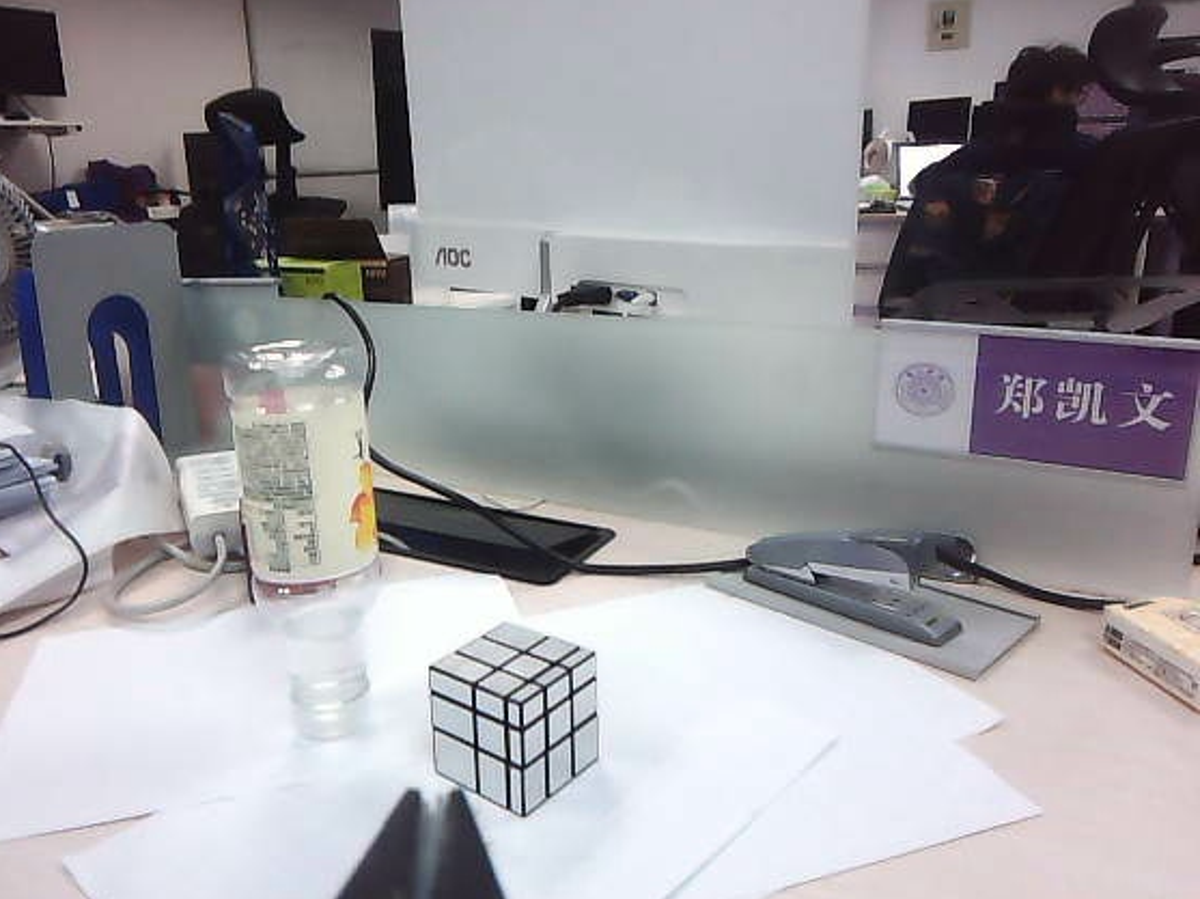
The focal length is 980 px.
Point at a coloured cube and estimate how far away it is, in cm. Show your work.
Location: (513, 695)
Endpoints: (511, 623), (517, 813)
Span in the image = √((517 − 511)² + (813 − 623)²) = 190 px
Physical span ≈ 8.9 cm
Distance from the camera = focal length × physical span / span in the image = 980 × 8.9 / 190 = 45.9 cm
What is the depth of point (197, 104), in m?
4.74
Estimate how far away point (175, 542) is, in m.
0.76
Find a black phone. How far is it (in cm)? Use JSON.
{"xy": [421, 527], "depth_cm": 75.8}
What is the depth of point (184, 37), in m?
4.63
